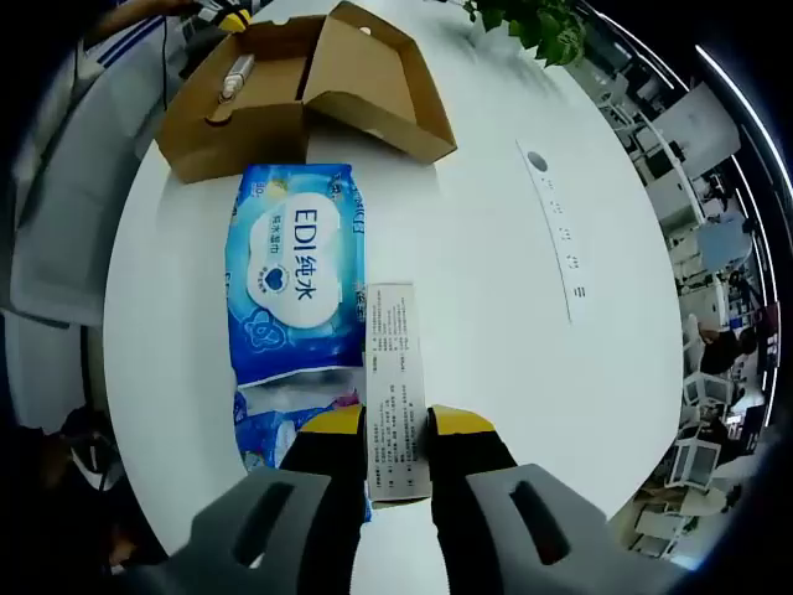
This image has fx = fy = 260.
- How wide is the white printed label at (394, 377), so I know how far to open the claw? Tell me briefly.
- My estimate is 25 mm.
- Estimate depth: the box at (205, 135). Tell me briefly.
- 154 mm from the camera.
- Which object lies further away from the lens, the blue wipes pack at (295, 294) or the white printed label at (394, 377)? Tell me briefly.
- The more distant is the blue wipes pack.
